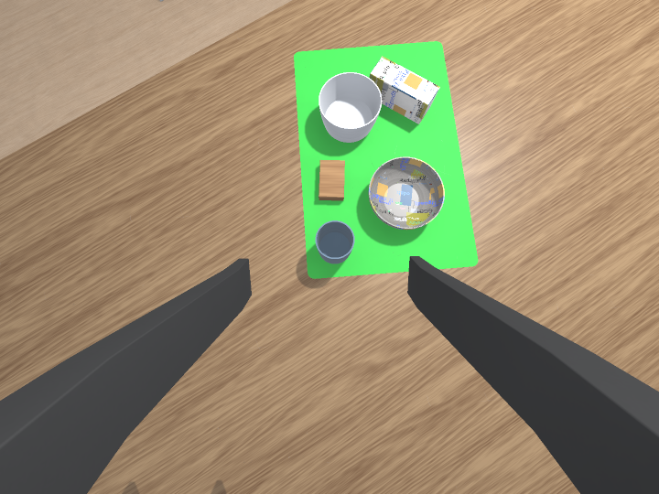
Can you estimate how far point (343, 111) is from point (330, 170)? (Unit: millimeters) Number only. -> 121
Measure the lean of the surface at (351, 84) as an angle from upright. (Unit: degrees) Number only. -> 7
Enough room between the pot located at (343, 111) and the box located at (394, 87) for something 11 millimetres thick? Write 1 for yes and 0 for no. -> 0
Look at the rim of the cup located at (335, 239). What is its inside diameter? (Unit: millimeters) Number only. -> 52
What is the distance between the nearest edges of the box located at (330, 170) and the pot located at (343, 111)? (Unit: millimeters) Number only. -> 38
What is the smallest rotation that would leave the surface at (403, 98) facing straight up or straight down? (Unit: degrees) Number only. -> 89
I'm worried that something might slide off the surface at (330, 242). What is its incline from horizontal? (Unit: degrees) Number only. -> 0
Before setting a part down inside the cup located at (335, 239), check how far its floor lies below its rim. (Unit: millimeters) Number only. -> 63
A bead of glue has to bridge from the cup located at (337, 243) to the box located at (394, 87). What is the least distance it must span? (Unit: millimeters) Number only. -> 236
